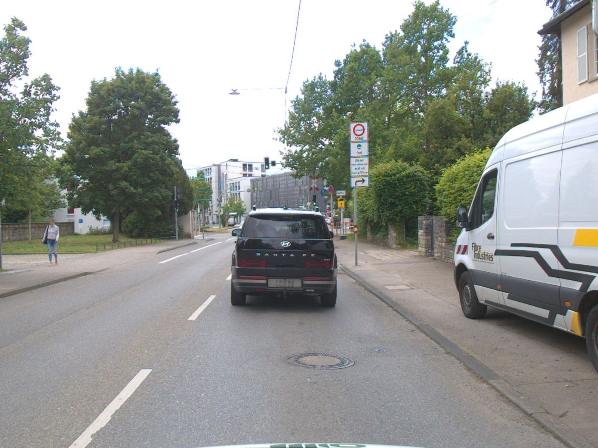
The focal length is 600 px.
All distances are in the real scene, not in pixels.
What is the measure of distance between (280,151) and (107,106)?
1313 centimetres

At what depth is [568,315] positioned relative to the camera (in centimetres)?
630

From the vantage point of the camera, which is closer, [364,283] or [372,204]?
[364,283]

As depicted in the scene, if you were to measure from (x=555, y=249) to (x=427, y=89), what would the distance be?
116 ft

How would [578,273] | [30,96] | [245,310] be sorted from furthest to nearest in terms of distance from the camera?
[30,96] > [245,310] > [578,273]

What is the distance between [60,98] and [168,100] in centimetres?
2456

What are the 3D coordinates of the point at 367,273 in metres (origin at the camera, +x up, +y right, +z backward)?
(-1.30, 1.90, -16.70)

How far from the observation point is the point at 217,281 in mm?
14583

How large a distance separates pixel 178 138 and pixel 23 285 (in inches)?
1134

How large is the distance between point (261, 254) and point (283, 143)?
3545 centimetres

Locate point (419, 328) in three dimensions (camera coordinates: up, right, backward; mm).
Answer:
(-1434, 1731, -8739)

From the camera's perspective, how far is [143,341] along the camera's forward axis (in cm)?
748

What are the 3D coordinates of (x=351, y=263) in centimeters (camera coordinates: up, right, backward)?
(-125, 175, -2003)

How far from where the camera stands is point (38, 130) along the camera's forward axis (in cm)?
1660

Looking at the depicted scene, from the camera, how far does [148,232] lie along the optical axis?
5347 centimetres

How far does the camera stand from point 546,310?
6.81 metres

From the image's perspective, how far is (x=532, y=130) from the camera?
23.5 ft

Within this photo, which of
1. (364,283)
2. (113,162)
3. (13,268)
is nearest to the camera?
(364,283)

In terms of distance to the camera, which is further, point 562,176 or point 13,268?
point 13,268

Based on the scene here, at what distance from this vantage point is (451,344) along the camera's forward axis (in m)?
7.41

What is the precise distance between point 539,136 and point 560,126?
49 cm

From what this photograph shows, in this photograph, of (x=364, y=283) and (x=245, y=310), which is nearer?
(x=245, y=310)

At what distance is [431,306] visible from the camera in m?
10.4
